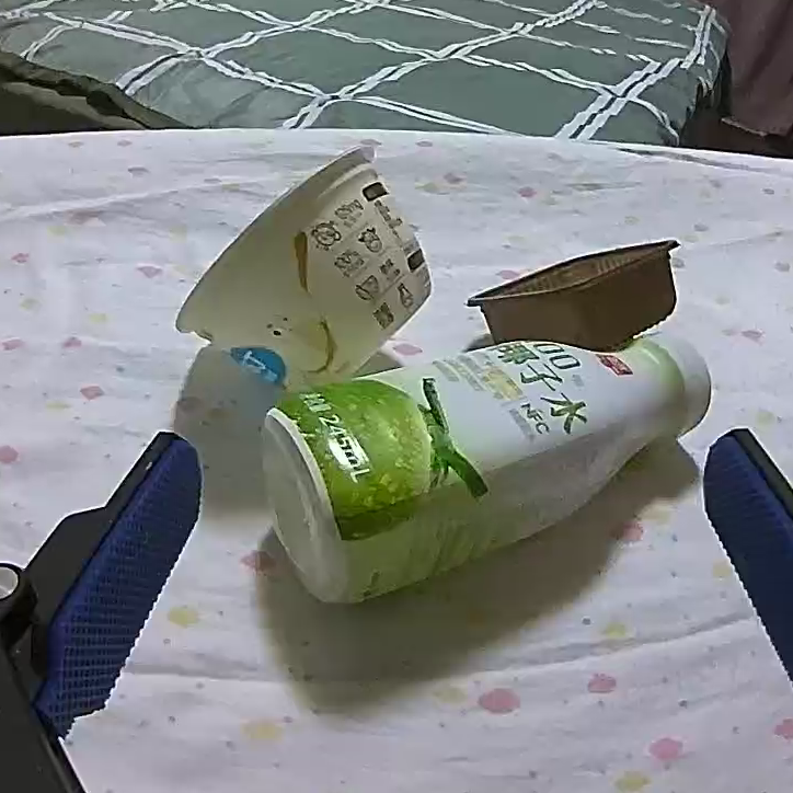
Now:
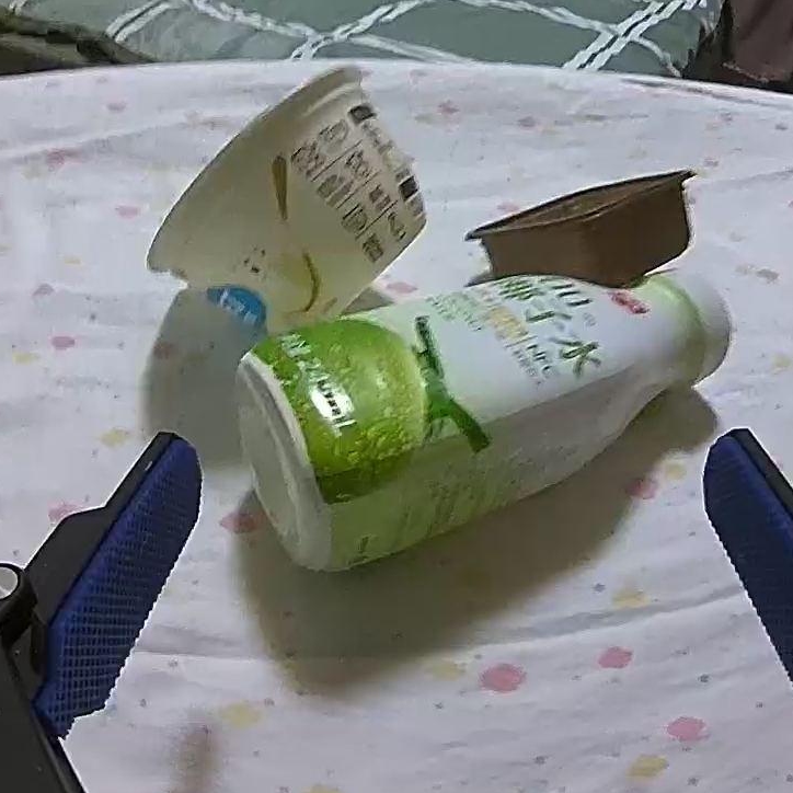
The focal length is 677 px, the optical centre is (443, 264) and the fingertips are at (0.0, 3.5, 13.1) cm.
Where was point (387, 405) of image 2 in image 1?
[397, 456]
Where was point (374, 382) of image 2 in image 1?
[386, 436]
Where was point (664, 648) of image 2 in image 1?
[647, 676]
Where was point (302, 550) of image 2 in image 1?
[319, 584]
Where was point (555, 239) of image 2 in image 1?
[549, 307]
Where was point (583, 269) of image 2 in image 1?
[573, 335]
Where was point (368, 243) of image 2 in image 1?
[379, 311]
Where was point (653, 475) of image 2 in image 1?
[638, 521]
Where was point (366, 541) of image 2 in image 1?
[376, 576]
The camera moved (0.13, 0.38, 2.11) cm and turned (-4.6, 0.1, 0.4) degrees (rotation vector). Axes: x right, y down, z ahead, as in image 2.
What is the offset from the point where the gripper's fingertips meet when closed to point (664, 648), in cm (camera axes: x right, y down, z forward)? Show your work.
In image 1: (647, 676)
Lens distortion: too large to triangulate
Depth by eye: about 15.2 cm
Right of the camera: about 5.9 cm
Down from the camera: about 10.3 cm
From the fingertips = (right, down, depth) - fingertips = (5.9, 10.3, 15.2) - (0.0, 3.5, 13.1) = (5.9, 6.8, 2.1) cm
Between the fingers? no
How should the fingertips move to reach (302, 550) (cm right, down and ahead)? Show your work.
In image 1: (319, 584)
Lens distortion: too large to triangulate
Depth by eye: about 14.4 cm
Right of the camera: about -3.2 cm
Down from the camera: about 6.6 cm
From the fingertips = (right, down, depth) - fingertips = (-3.2, 6.6, 14.4) - (0.0, 3.5, 13.1) = (-3.2, 3.1, 1.3) cm
Between the fingers? no
